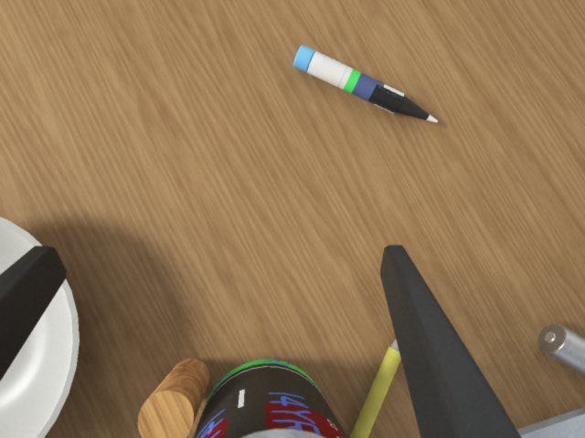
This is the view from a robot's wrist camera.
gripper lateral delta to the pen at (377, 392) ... 7.3 centimeters right
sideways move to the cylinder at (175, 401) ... 2.7 centimeters left
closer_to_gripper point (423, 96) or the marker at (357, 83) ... the marker at (357, 83)
